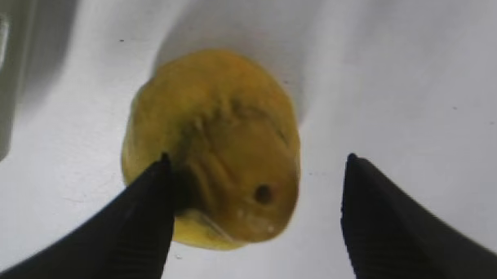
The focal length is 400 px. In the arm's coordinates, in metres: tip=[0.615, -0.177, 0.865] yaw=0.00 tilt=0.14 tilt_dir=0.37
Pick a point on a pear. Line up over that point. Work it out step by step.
Pear: pixel (214, 150)
Where the gripper would land: (259, 185)
Error right in the picture: about -0.013 m
Error up in the picture: about 0.013 m
Picture right, in the arm's axes = (cos(yaw), sin(yaw)) = (cos(0.00), sin(0.00)) = (1.000, 0.000)
Picture up, in the arm's axes = (-sin(yaw), cos(yaw)) = (0.000, 1.000)
Move = error right * picture right + error up * picture up = -0.013 * (1.000, 0.000) + 0.013 * (0.000, 1.000) = (-0.013, 0.013) m
Target = tip + move = (0.615, -0.177) + (-0.013, 0.013) = (0.602, -0.164) m
Distance to move = sqrt((-0.013)^2 + 0.013^2) = 0.018 m
Already lined up (within 0.02 m)? 0.018 < 0.02, so yes
